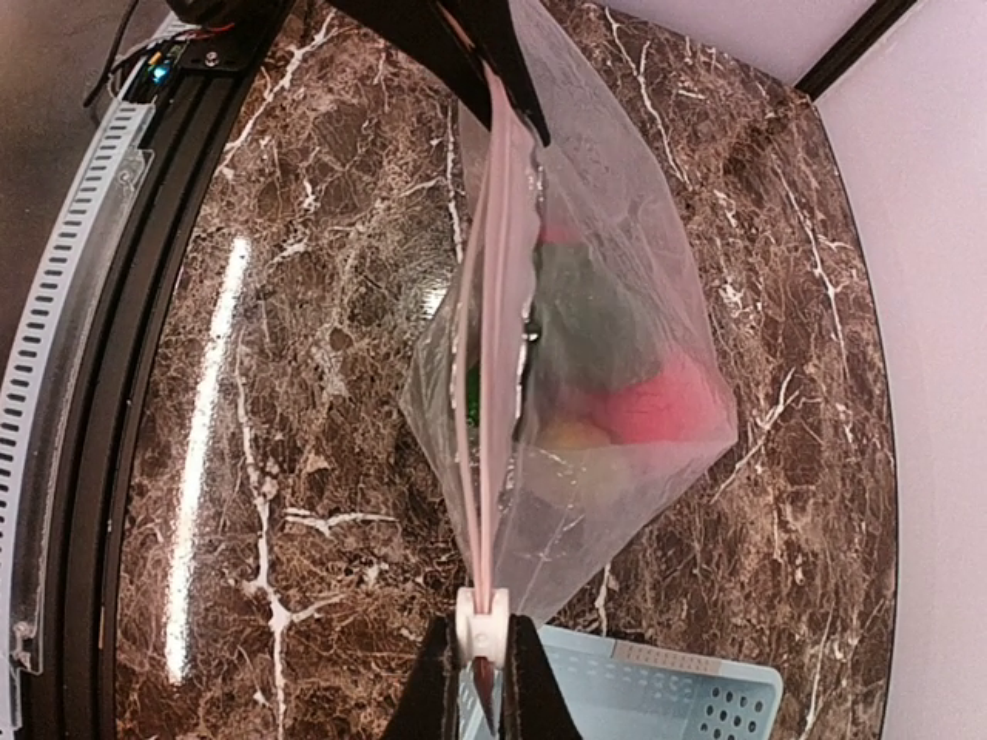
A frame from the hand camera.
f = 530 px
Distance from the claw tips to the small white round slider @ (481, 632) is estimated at 12 millimeters.
